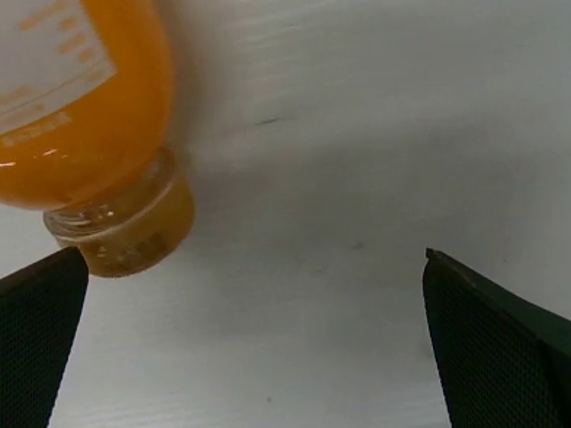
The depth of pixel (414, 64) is 16.0 cm.
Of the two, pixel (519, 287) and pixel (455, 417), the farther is pixel (519, 287).
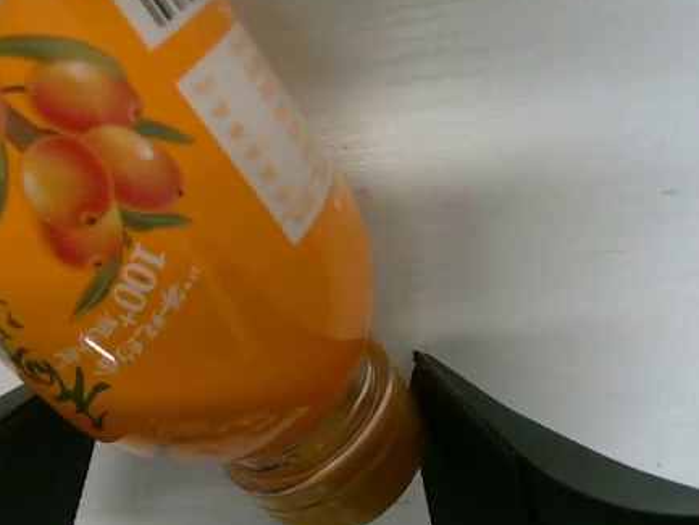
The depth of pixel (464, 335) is 15.0 cm.
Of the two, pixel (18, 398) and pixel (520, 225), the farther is pixel (520, 225).
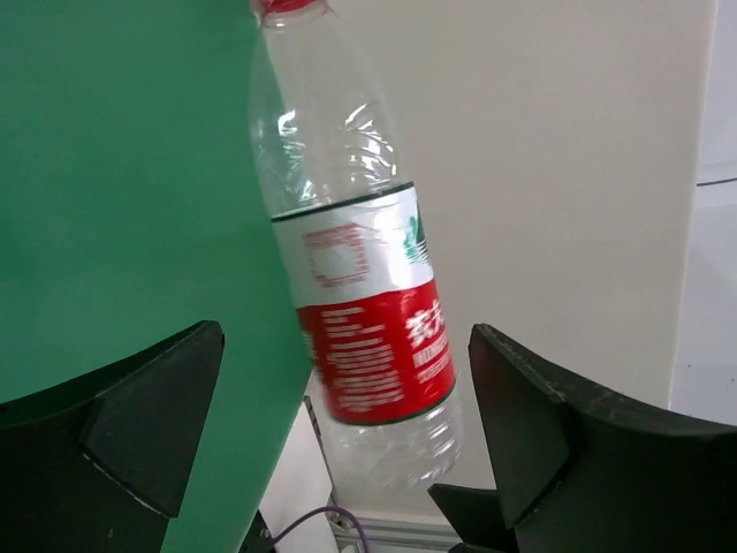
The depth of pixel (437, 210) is 57.0 cm.
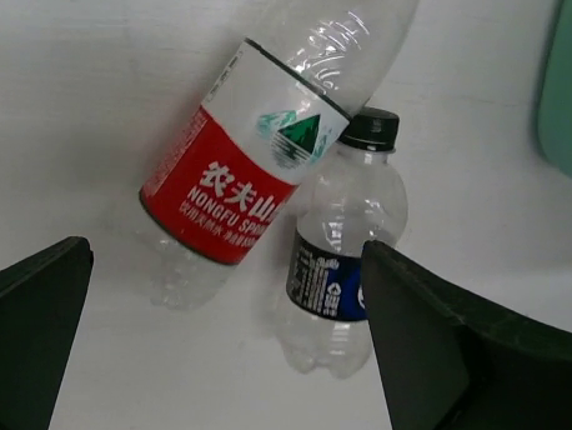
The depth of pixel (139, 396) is 33.1 cm.
